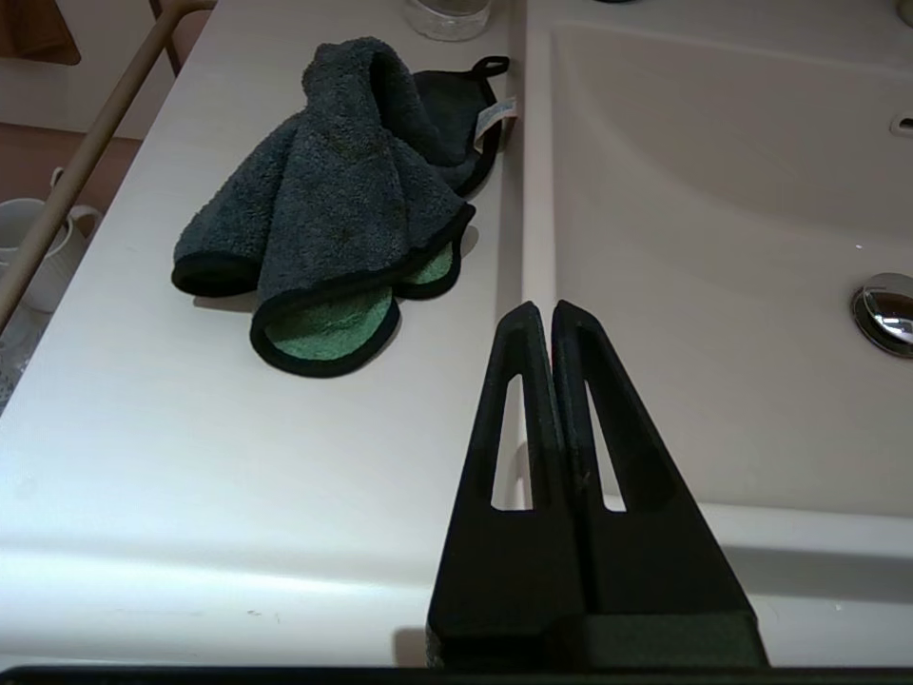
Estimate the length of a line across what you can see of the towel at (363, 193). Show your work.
True span ≈ 11.9 cm
Edges: (275, 128), (460, 265)
Span in pixels = √((460 - 275)² + (265 - 128)²) = 230 px
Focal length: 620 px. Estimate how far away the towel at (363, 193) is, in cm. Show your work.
Distance from the camera = focal length × true span / span in pixels = 620 × 11.9 / 230 = 32.1 cm
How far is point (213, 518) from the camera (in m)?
0.27
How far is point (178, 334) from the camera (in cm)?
32.1
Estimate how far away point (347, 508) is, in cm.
27.7
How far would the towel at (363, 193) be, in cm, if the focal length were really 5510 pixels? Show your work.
Distance from the camera = focal length × true span / span in pixels = 5510 × 11.9 / 230 = 285.1 cm
